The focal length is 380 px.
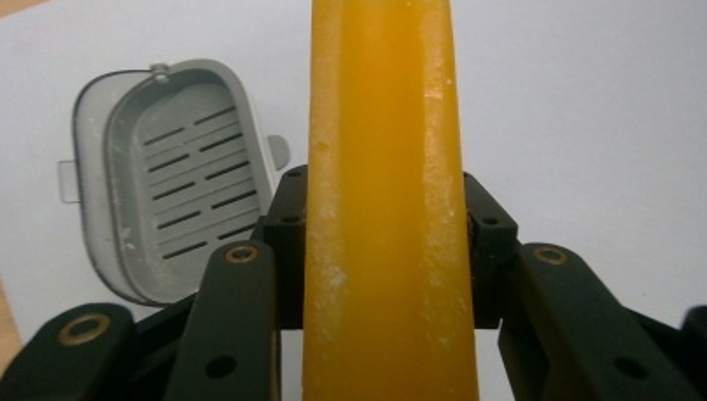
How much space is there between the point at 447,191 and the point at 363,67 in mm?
31

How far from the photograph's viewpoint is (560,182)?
9.76 inches

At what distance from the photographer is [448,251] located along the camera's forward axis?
0.240ft

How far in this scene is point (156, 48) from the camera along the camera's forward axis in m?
0.252

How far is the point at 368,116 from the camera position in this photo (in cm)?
7.8

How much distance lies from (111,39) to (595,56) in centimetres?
34.0

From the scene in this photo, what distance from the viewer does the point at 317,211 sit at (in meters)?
0.076

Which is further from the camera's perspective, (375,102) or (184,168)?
(184,168)

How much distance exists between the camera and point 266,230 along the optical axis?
0.272ft

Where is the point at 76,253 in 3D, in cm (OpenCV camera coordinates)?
(-15.8, 3.0, 21.2)

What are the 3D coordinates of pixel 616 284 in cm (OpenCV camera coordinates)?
(16.2, 5.2, 23.2)

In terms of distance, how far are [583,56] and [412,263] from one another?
28.2cm

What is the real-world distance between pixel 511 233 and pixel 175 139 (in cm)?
18.2

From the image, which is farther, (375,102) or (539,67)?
(539,67)

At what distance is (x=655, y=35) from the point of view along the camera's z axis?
28.6cm

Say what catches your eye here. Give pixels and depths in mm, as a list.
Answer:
- grey slotted tray insert [175, 182]: 197 mm

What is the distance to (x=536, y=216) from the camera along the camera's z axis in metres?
0.241

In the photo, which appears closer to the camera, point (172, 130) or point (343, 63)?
point (343, 63)
